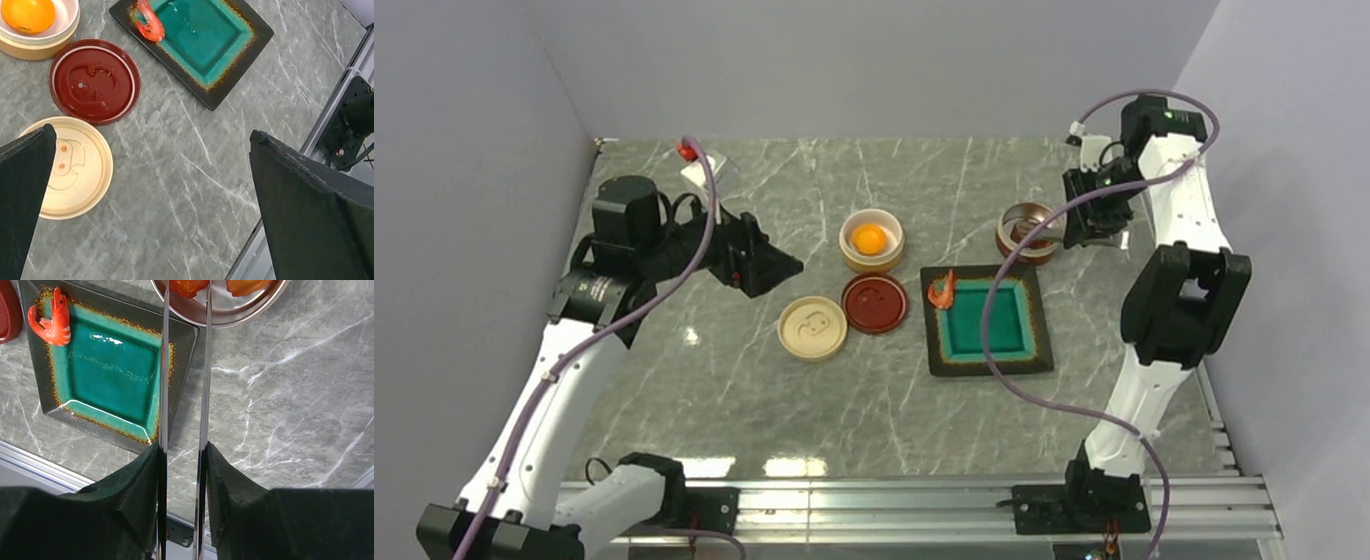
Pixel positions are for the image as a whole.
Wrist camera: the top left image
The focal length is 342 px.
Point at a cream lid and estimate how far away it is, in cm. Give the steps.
Location: (70, 166)
Edges: (60, 116), (82, 213)
Size in pixels = sqrt((82 - 60)^2 + (213 - 116)^2) = 99 px
Real size ≈ 11.5 cm
Depth = focal length * real size / size in pixels = 342 * 11.5 / 99 = 39.7 cm
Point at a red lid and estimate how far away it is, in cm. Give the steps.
Location: (95, 81)
Edges: (51, 64), (137, 97)
Size in pixels = sqrt((137 - 51)^2 + (97 - 64)^2) = 92 px
Real size ≈ 11.9 cm
Depth = focal length * real size / size in pixels = 342 * 11.9 / 92 = 44.2 cm
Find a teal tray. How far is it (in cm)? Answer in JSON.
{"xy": [236, 50], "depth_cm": 55.1}
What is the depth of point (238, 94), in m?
0.54
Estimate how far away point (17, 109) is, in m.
0.41
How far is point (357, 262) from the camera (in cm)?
6.7
